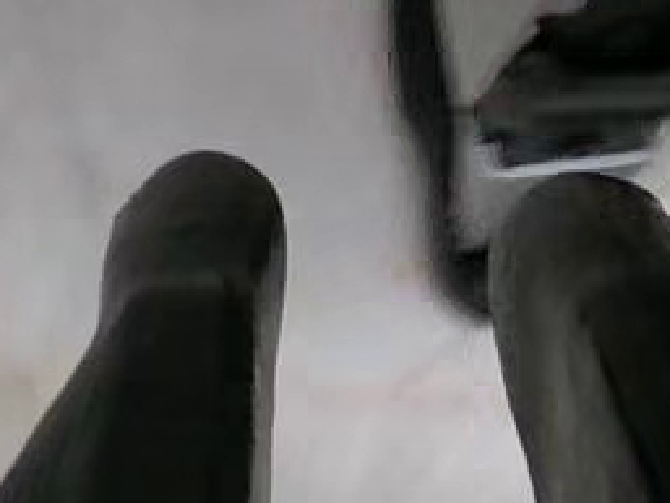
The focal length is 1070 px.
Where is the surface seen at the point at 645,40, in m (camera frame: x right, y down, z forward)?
(0.079, -0.053, 0.266)

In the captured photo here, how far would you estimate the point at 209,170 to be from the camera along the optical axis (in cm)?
10.5

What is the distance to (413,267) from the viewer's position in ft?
1.814

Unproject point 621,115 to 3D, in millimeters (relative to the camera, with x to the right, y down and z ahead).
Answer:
(82, -38, 300)

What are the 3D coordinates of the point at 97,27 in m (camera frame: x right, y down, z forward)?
(-0.117, -0.111, 0.520)

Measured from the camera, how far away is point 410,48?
0.521 meters

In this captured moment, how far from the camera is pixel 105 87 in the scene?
529 mm

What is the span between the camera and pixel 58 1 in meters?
0.516

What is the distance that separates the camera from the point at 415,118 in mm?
531

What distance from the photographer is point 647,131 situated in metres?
0.311

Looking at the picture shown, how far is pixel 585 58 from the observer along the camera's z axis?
28.0 centimetres

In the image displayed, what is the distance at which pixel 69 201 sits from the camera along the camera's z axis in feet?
1.789
